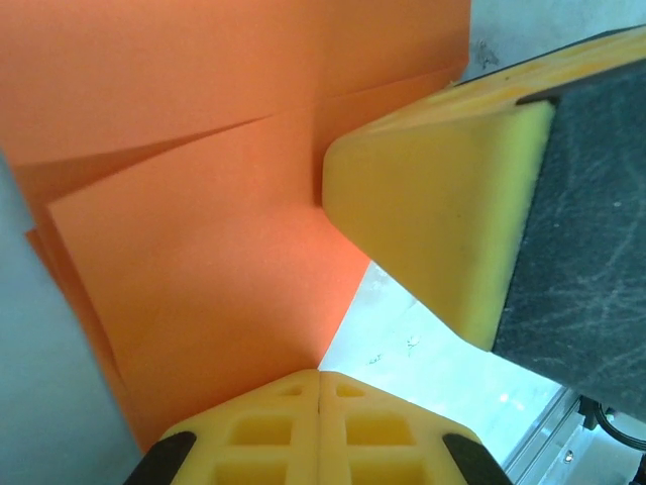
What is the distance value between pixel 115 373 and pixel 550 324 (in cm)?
6.5

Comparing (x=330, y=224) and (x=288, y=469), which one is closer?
(x=288, y=469)

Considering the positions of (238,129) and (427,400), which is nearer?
(238,129)

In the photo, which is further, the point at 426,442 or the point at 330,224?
the point at 330,224

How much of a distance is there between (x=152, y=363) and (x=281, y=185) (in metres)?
0.038

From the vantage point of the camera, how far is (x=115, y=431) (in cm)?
6.7

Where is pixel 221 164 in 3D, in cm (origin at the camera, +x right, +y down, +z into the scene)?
(-1.6, -1.4, 6.6)

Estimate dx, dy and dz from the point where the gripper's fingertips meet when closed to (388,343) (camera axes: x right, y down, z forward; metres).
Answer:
(0.019, -0.007, 0.017)

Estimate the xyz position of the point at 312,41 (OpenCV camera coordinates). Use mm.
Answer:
(-1, -36, 70)

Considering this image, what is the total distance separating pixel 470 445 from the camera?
0.061m

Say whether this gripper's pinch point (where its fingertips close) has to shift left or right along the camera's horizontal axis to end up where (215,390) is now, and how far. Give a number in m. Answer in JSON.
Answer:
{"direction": "left", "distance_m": 0.021}

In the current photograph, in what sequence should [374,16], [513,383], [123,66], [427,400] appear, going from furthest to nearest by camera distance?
[513,383] → [427,400] → [374,16] → [123,66]

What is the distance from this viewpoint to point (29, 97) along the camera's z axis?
4.8 centimetres

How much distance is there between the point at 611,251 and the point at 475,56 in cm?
7.5

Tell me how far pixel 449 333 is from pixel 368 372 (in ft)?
0.125

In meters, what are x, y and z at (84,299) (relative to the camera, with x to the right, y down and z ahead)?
(-0.034, 0.008, 0.058)

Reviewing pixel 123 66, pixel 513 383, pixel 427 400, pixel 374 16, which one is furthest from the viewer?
pixel 513 383

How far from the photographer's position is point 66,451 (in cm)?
6.2

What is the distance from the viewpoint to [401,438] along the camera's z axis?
71 millimetres

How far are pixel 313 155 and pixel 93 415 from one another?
0.059 meters

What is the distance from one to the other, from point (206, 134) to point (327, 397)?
5.2 centimetres

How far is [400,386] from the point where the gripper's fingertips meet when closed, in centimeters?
3.8

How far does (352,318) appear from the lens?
0.098m

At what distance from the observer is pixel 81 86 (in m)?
0.051

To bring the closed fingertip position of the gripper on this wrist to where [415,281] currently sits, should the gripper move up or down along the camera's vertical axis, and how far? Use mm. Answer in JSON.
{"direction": "up", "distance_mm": 29}

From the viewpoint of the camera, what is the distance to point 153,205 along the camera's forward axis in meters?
0.061

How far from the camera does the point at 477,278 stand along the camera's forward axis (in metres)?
0.051
